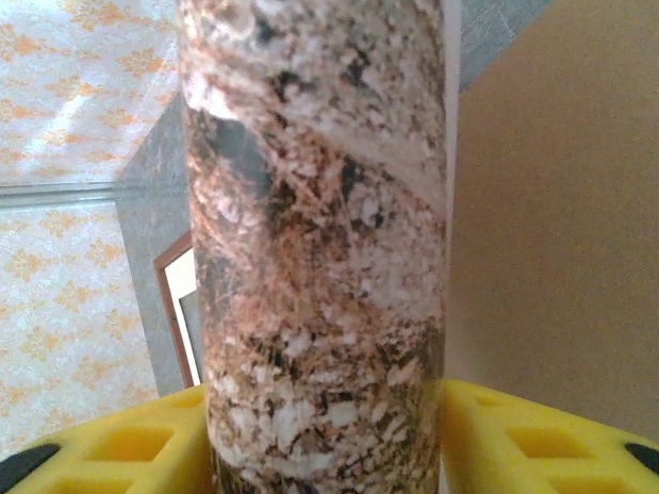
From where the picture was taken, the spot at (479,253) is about 23cm away.
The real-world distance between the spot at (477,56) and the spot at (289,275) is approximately 20cm.
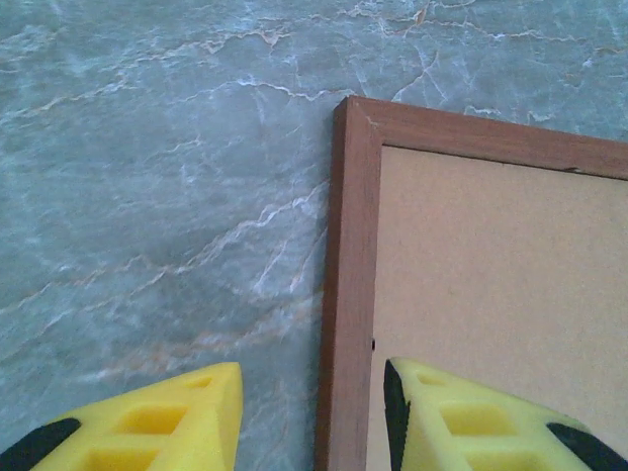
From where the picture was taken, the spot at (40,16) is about 13cm away.
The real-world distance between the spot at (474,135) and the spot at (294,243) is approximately 9cm.
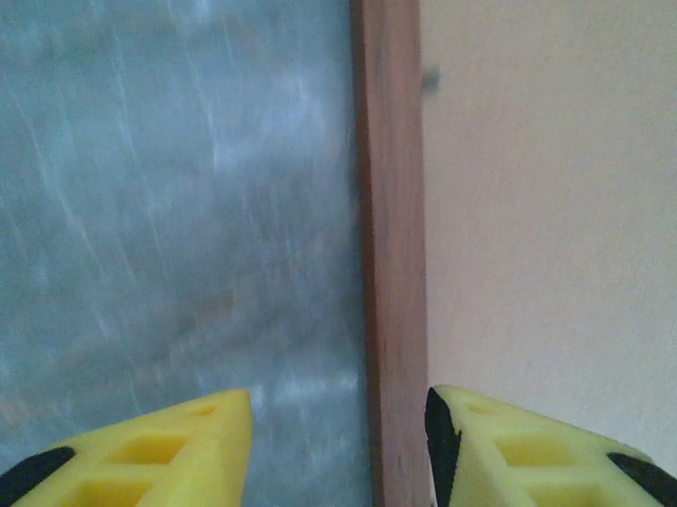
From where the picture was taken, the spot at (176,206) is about 12cm away.
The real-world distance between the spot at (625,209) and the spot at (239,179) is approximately 13cm.
